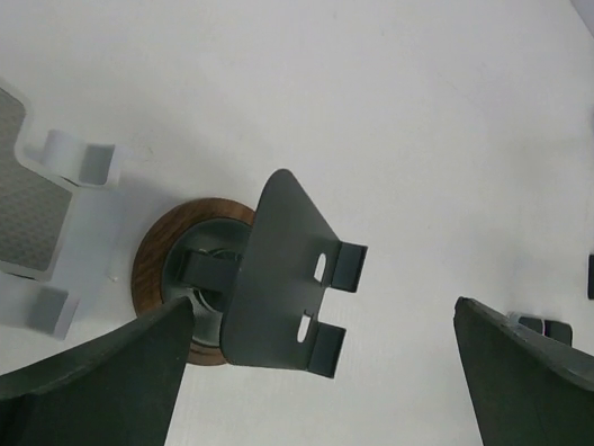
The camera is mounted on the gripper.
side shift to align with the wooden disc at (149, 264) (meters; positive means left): +0.088
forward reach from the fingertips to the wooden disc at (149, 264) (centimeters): 5.6
